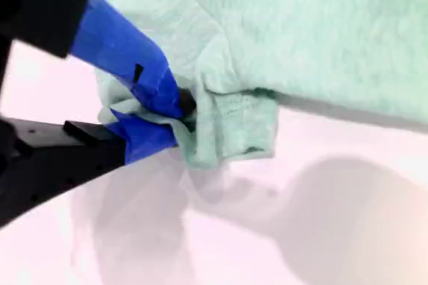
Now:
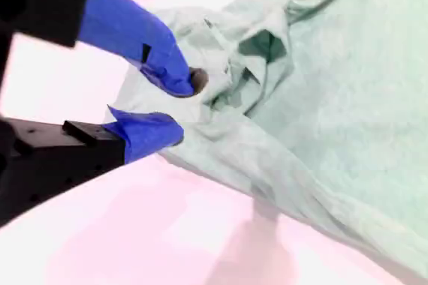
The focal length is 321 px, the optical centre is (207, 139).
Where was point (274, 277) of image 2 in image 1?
[407, 284]
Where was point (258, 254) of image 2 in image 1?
[374, 239]
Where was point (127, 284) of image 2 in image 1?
[113, 242]
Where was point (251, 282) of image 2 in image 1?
[348, 282]
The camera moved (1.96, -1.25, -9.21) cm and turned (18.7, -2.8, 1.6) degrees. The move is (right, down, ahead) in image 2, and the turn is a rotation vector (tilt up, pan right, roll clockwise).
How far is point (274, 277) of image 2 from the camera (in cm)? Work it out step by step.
Same point in image 1: (407, 284)
Lens distortion: too large to triangulate
Estimated depth ≈ 15.0 cm
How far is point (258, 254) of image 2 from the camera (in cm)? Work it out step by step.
Same point in image 1: (374, 239)
Lens distortion: too large to triangulate
Estimated depth ≈ 15.6 cm
